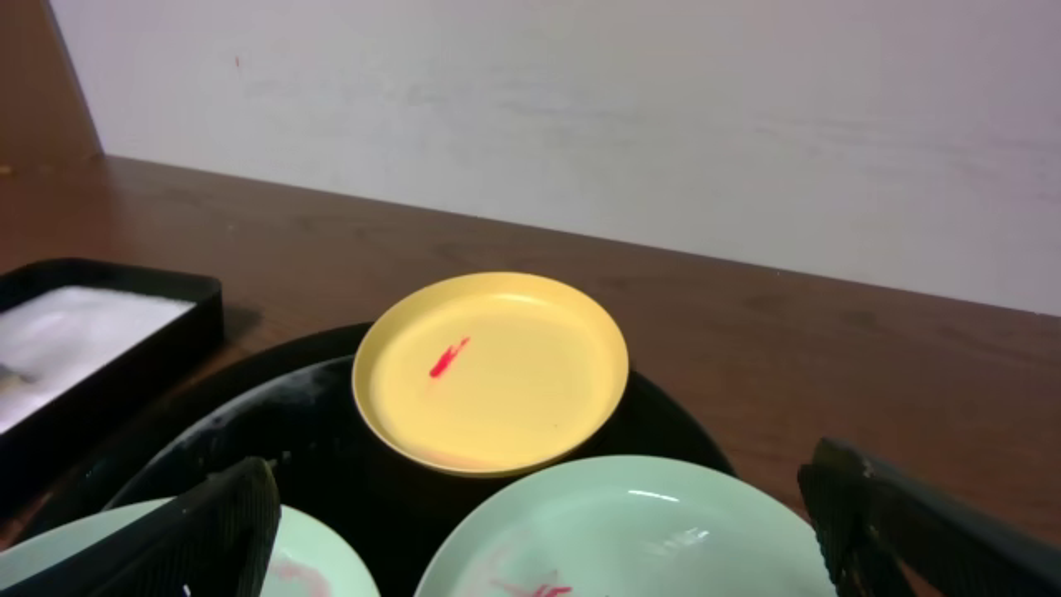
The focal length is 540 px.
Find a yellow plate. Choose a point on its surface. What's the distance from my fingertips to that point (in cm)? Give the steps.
Where the fingertips would meet: pixel (524, 494), depth ~ 9.5 cm
Yellow plate: pixel (493, 373), depth ~ 37.0 cm
Ahead = object depth - fingertip depth = 37.0 - 9.5 = 27.5 cm
Right of the fingertips ~ -2.2 cm
Down from the fingertips ~ 1.8 cm
Straight-line distance = sqrt(ahead**2 + right**2 + down**2) = sqrt(27.5**2 + (-2.2)**2 + 1.8**2) = 27.6 cm
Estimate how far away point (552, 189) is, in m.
0.62
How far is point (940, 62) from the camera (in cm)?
44.8
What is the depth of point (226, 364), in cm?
40.5
